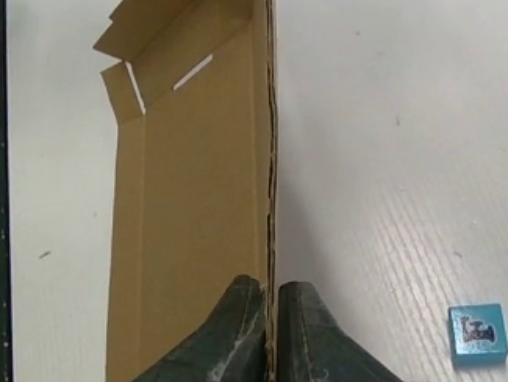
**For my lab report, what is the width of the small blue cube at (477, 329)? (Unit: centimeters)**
2.9 centimeters

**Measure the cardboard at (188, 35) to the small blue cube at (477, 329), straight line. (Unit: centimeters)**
24.1 centimeters

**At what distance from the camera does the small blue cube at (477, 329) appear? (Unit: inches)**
13.2 inches

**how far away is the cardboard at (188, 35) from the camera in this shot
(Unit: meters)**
0.373 meters

